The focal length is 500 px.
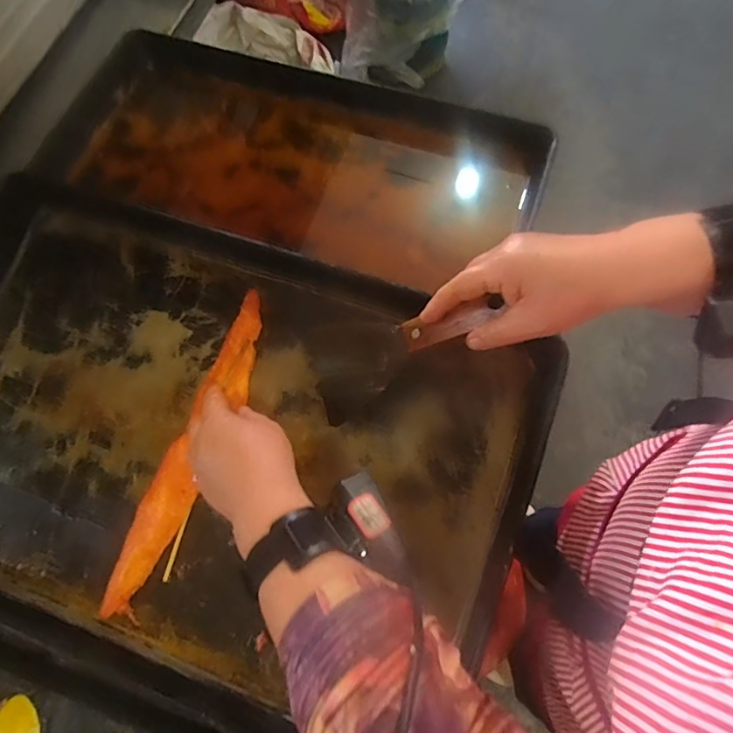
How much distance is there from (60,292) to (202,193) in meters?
0.21

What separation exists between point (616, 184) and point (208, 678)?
63.63 inches

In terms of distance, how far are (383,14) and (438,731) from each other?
1.64m

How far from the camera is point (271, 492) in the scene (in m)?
0.34

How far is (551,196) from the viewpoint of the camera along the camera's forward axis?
1488 millimetres

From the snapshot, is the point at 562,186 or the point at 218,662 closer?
the point at 218,662

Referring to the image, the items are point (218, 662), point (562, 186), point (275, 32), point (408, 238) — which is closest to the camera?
point (218, 662)

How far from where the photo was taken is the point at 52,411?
523 mm

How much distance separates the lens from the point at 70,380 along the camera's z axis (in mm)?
529

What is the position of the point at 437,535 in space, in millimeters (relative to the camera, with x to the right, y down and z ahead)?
(64, 153, 452)

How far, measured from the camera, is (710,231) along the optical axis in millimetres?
299

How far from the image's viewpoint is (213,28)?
1.30m

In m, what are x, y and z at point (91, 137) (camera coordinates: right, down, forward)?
(-0.372, -0.309, 0.677)

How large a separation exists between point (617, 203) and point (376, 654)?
5.211 ft

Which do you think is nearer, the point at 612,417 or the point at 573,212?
the point at 612,417

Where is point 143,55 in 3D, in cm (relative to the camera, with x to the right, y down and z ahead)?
(-31.0, -43.4, 69.8)

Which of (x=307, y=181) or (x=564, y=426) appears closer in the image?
(x=307, y=181)

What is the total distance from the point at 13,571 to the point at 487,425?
482 mm

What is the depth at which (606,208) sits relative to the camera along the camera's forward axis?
4.931 feet

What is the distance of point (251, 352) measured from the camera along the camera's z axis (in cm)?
50.2

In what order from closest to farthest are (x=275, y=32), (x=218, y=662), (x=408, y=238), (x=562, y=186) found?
(x=218, y=662) < (x=408, y=238) < (x=275, y=32) < (x=562, y=186)

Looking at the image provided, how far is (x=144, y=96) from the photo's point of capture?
0.69 m

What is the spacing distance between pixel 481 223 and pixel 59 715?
63.6cm
